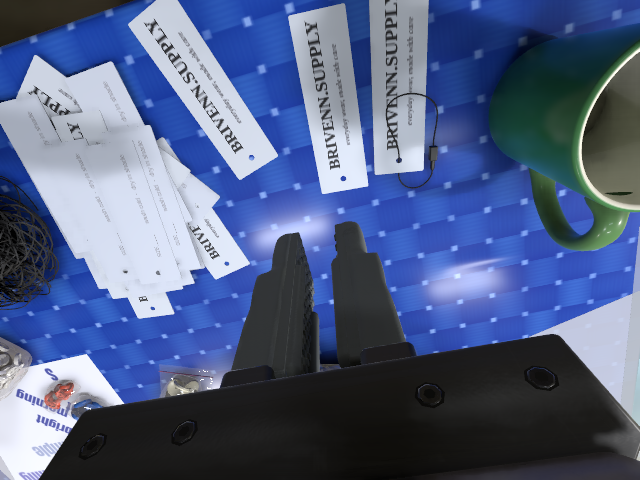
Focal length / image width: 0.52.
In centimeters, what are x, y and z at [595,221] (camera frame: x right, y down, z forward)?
(14.2, -1.0, 17.6)

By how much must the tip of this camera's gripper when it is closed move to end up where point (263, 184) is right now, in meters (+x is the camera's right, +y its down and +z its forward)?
(-0.044, -0.048, 0.102)

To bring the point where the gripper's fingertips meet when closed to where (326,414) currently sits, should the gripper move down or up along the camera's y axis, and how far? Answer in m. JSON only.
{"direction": "down", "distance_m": 0.023}

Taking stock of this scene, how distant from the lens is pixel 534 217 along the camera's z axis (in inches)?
10.35

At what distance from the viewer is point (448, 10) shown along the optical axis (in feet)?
0.676

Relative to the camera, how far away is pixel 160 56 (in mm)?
219

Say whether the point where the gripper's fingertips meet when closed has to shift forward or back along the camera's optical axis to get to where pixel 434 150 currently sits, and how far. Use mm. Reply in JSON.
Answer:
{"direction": "forward", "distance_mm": 84}

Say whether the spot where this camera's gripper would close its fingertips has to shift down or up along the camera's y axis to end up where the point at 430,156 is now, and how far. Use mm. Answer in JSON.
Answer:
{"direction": "up", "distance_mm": 65}

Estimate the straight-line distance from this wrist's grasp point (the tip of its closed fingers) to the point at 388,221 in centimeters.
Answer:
12.6

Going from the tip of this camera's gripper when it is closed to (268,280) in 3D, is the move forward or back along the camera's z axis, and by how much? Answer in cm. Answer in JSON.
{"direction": "back", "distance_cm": 3.7}

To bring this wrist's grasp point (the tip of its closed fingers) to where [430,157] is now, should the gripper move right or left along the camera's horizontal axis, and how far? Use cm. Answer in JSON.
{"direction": "right", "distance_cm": 7.6}

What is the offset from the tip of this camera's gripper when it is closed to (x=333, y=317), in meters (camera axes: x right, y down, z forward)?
(0.011, 0.063, 0.155)

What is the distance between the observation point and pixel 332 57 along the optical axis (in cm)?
21.8

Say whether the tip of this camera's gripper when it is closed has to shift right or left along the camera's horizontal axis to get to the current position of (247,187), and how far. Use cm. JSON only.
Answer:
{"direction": "left", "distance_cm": 5.6}

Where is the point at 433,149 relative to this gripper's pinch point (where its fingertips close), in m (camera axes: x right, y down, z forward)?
(0.077, -0.069, 0.083)

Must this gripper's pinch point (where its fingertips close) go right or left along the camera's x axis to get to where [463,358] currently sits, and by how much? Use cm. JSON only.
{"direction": "right", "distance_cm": 2.4}

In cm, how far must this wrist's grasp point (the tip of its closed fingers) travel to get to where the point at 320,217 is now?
11.5

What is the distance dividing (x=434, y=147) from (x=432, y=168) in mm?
15
